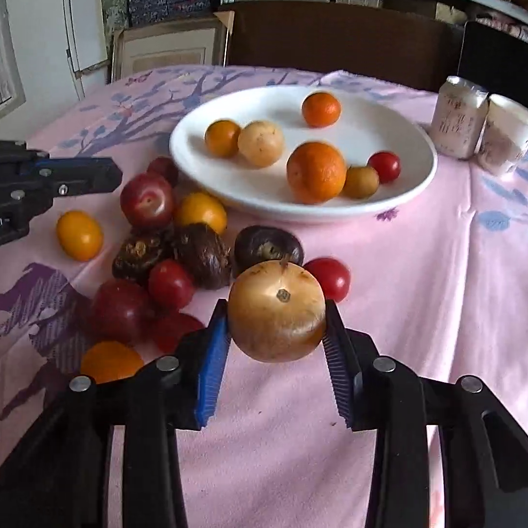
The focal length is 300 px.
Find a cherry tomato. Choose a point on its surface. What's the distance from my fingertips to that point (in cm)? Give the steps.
Where the fingertips would meet: at (279, 315), depth ≈ 12.9 cm
Cherry tomato: at (171, 288), depth ≈ 15.7 cm
Forward = object depth - fingertip depth = 15.7 - 12.9 = 2.8 cm
Right of the fingertips ≈ -6.0 cm
Down from the fingertips ≈ -0.6 cm
Total distance = sqrt(forward^2 + right^2 + down^2) = sqrt(2.8^2 + (-6.0)^2 + (-0.6)^2) = 6.6 cm
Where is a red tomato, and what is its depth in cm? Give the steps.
Position in the image: (330, 272)
Edges: (319, 258), (345, 296)
Span in pixels = sqrt((345 - 319)^2 + (296 - 258)^2) = 46 px
True span ≈ 2.7 cm
Depth = focal length * true span / span in pixels = 300 * 2.7 / 46 = 17.6 cm
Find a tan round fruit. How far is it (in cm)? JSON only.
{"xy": [260, 143], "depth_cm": 25.6}
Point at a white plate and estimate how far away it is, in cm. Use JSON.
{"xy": [368, 128], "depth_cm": 32.8}
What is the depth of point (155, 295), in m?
0.156
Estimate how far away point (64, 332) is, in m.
0.156
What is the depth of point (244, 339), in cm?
10.3
